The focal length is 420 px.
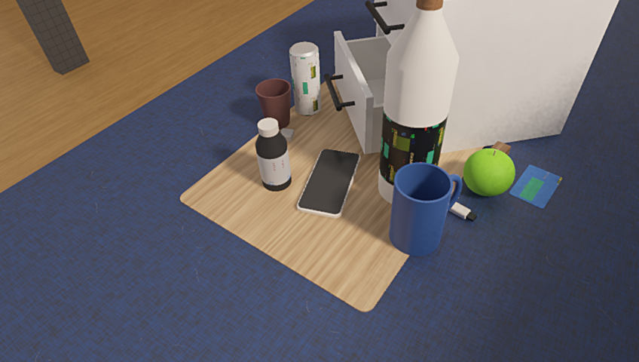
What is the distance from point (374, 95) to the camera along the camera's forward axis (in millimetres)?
862

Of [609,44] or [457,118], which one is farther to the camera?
[609,44]

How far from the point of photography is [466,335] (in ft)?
1.682

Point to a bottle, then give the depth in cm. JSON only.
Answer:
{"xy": [273, 156], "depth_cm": 64.6}

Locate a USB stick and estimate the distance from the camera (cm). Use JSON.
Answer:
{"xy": [463, 212], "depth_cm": 63.5}

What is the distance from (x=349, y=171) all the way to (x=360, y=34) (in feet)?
1.732

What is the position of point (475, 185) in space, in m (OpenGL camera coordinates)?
(0.236, -0.007, -0.644)

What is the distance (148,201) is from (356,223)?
0.345 meters

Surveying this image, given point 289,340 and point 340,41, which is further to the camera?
point 340,41

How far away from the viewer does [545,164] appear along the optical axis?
0.717m

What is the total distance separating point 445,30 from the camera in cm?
49.2

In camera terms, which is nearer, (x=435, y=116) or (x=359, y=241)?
(x=435, y=116)

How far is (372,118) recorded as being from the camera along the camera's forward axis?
2.247 ft

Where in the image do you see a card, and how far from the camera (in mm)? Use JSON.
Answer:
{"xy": [536, 186], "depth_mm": 681}

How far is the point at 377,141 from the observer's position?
2.375ft

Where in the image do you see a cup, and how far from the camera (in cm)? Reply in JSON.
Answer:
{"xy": [275, 104], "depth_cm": 76.9}

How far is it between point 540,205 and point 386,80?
0.321 metres

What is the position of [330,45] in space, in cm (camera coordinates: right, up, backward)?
(2.7, 33.7, -105.7)

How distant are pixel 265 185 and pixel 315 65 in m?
0.243

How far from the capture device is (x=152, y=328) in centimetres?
53.9

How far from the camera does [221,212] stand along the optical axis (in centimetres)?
67.2
